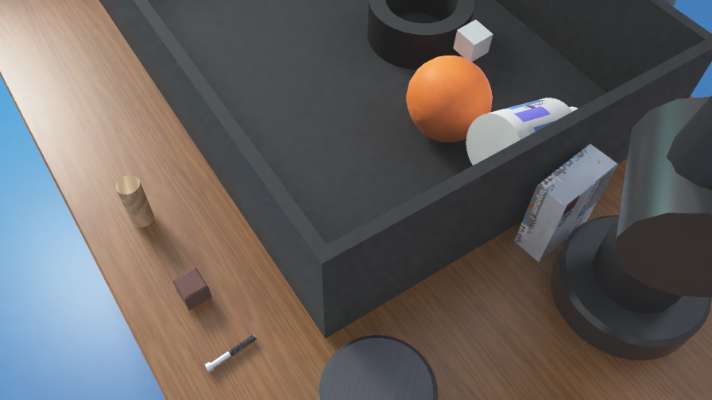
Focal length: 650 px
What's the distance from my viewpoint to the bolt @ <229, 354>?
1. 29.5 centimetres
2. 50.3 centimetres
2.

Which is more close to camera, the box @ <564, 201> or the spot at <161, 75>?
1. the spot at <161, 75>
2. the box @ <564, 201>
2.

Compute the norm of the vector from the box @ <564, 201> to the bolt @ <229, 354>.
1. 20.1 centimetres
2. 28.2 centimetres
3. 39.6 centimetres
2.

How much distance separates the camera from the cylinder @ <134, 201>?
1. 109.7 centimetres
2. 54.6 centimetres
2.

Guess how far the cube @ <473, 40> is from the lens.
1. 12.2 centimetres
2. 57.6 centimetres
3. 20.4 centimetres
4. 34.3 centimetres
2.

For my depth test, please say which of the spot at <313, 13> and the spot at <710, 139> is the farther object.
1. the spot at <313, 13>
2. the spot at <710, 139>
1.

